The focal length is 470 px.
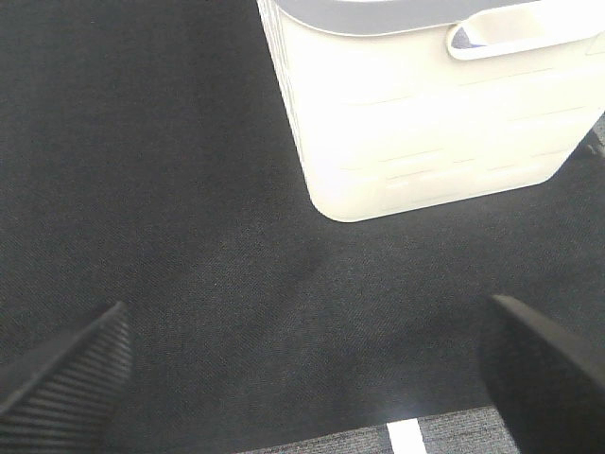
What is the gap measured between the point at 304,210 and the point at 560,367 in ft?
1.027

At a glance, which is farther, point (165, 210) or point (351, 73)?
point (165, 210)

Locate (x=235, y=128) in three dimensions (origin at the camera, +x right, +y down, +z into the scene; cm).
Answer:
(-6.2, -7.7, 44.2)

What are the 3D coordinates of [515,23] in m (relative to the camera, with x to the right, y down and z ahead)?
(0.185, -0.163, 0.415)

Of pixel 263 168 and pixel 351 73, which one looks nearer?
pixel 351 73

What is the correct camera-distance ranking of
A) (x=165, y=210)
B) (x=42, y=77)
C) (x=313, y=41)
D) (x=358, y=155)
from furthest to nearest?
(x=42, y=77) > (x=165, y=210) > (x=358, y=155) > (x=313, y=41)

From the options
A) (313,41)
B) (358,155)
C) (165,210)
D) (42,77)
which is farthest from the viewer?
(42,77)

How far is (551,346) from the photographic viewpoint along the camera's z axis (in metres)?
0.083

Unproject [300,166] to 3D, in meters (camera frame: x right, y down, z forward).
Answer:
(-0.002, -0.038, 0.414)

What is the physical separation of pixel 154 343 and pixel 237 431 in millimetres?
84

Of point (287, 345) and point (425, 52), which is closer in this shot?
point (425, 52)

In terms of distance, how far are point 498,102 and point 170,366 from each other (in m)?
0.267

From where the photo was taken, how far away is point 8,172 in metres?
0.420

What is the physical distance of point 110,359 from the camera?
3.80 inches

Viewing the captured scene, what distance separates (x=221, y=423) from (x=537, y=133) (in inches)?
10.76

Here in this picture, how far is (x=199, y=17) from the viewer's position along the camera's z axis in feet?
1.748

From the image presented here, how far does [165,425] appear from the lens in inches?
12.00

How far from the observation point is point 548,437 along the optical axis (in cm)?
8.3

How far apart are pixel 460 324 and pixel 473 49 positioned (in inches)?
7.54

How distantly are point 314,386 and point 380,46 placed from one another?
8.53 inches

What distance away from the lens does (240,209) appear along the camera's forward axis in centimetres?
39.3

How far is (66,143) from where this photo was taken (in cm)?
43.6

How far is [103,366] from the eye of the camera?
94 mm
